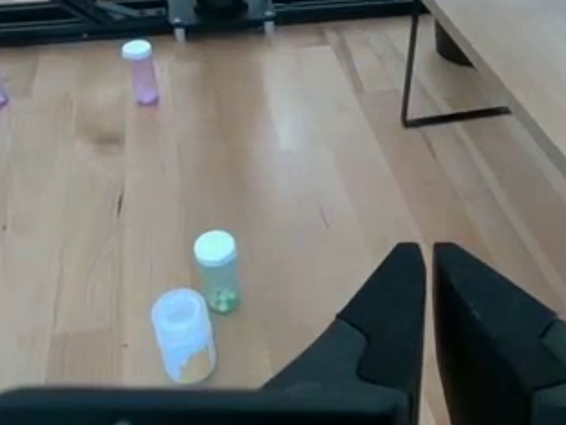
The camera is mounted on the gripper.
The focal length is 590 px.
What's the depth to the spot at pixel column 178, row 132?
I'd estimate 59.1 cm.
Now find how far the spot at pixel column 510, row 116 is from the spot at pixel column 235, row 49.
Roughly 33.1 cm in a straight line.
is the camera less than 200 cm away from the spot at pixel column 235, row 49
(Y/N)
Y.
